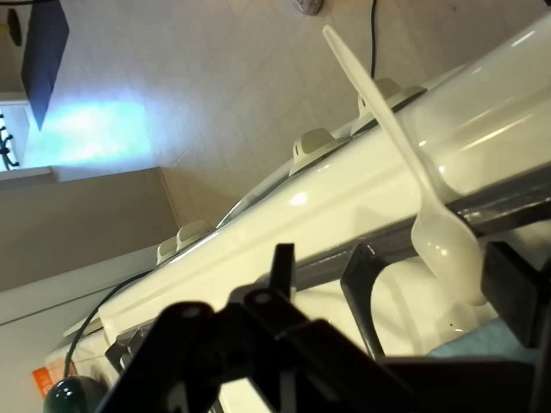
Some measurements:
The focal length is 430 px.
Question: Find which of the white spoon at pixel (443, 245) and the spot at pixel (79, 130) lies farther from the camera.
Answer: The spot at pixel (79, 130)

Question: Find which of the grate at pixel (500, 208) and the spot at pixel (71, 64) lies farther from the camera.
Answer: The spot at pixel (71, 64)

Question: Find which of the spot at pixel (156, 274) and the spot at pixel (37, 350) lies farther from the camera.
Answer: The spot at pixel (37, 350)

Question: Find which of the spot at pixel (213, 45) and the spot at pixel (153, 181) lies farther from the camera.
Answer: The spot at pixel (153, 181)

